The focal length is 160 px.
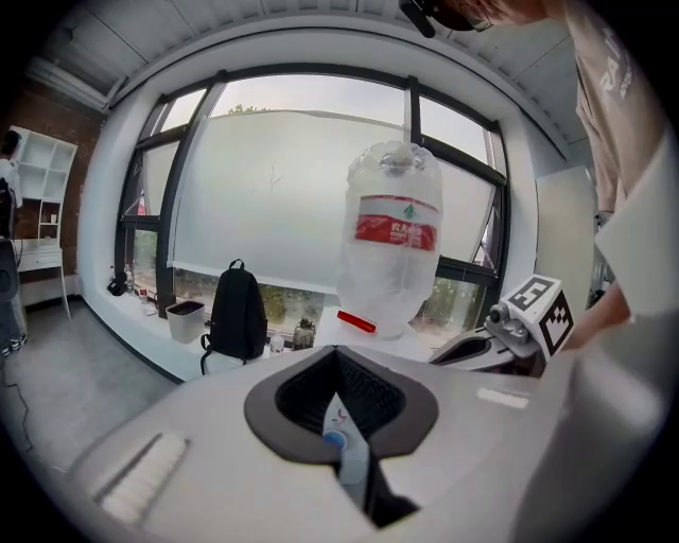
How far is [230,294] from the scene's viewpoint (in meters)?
0.748

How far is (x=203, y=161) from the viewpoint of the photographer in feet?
2.840

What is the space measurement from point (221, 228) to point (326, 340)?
1.072m

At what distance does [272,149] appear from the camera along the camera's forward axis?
2.900ft

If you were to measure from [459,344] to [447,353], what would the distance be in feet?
0.072

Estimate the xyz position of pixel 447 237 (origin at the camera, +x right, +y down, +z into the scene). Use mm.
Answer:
(791, -233, 1013)

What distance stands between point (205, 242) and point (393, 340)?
4.220ft

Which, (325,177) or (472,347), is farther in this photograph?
(325,177)

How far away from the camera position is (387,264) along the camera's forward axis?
1.007 ft

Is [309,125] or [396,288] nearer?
[396,288]

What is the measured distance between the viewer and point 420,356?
0.318 metres

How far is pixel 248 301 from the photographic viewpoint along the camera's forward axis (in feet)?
2.490

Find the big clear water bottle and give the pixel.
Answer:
(393, 239)

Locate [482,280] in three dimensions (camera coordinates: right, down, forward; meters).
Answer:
(1.081, 0.086, 0.956)

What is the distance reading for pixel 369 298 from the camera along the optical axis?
0.331 m

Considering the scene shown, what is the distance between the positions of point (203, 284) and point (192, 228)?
0.434 metres

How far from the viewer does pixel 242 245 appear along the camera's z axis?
0.958m

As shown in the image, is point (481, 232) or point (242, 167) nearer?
point (242, 167)
